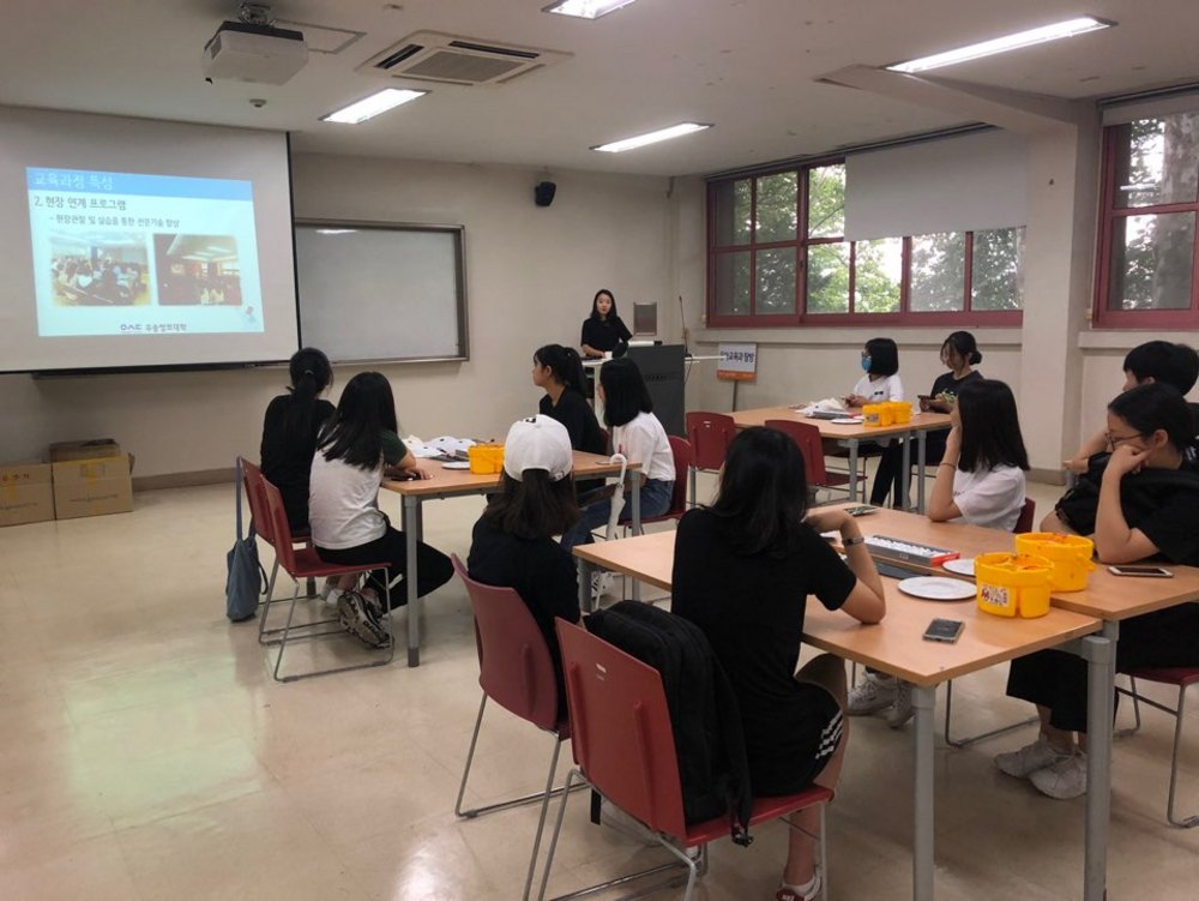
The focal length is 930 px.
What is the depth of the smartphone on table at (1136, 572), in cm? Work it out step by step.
Endpoints: (1107, 570), (1172, 573)
True span ≈ 16.0 cm
Apparent span = √((1172 − 1107)² + (573 − 570)²) = 65 px
Depth = focal length × true span ÷ apparent span = 930 × 16.0 ÷ 65 = 228.9 cm
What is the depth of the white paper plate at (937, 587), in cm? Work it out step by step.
Endpoints: (897, 588), (976, 589)
True span ≈ 18.8 cm
Apparent span = √((976 − 897)² + (589 − 588)²) = 79 px
Depth = focal length × true span ÷ apparent span = 930 × 18.8 ÷ 79 = 221.3 cm
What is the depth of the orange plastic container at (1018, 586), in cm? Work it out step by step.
Endpoints: (975, 582), (1052, 582)
True span ≈ 16.8 cm
Apparent span = 1052 − 975 = 77 px
Depth = focal length × true span ÷ apparent span = 930 × 16.8 ÷ 77 = 202.9 cm
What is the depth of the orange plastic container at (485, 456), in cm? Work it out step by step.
Endpoints: (468, 458), (503, 458)
True span ≈ 15.1 cm
Apparent span = 503 − 468 = 35 px
Depth = focal length × true span ÷ apparent span = 930 × 15.1 ÷ 35 = 401.2 cm
